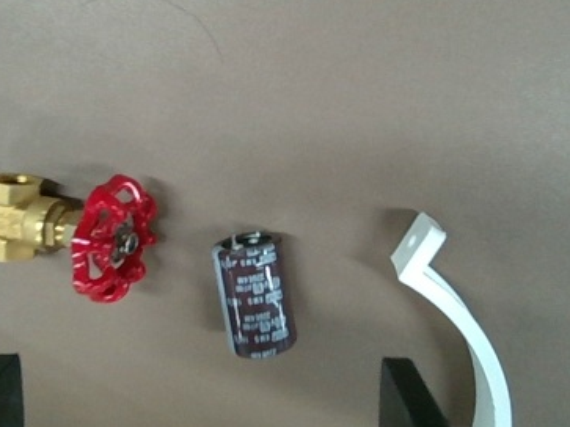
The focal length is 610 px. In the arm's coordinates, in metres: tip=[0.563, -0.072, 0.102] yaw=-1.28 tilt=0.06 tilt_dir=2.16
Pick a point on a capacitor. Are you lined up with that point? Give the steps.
Capacitor: at (259, 325)
Spot straight below the gripper: (226, 292)
Gap right in the picture ≈ 0.014 m
Gap up in the picture ≈ -0.013 m
Picture right, in the arm's axes = (cos(yaw), sin(yaw)) = (cos(-1.28), sin(-1.28)) = (0.287, -0.958)
Picture up, in the arm's axes = (-sin(yaw), cos(yaw)) = (0.958, 0.287)
Move = gap right · picture right + gap up · picture up = 0.014 · (0.287, -0.958) + (-0.013) · (0.958, 0.287) = (-0.008, -0.017) m
Target = tip + move = (0.563, -0.072) + (-0.008, -0.017) = (0.555, -0.089) m
Length of the move = √((-0.008)² + (-0.017)²) = 0.019 m
Lined up (within 0.02 m)? 0.019 < 0.02, so yes
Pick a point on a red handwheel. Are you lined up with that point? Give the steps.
Red handwheel: at (113, 233)
Spot straight below the gripper: (226, 292)
Gap right in the picture ≈ -0.042 m
Gap up in the picture ≈ 0.027 m
Picture right, in the arm's axes = (cos(yaw), sin(yaw)) = (cos(-1.28), sin(-1.28)) = (0.287, -0.958)
Picture up, in the arm's axes = (-sin(yaw), cos(yaw)) = (0.958, 0.287)
Move = gap right · picture right + gap up · picture up = -0.042 · (0.287, -0.958) + 0.027 · (0.958, 0.287) = (0.014, 0.048) m
Target = tip + move = (0.563, -0.072) + (0.014, 0.048) = (0.577, -0.024) m
Length of the move = √(0.014² + 0.048²) = 0.050 m
Lined up (within 0.02 m)? 0.050 ≥ 0.02, so no
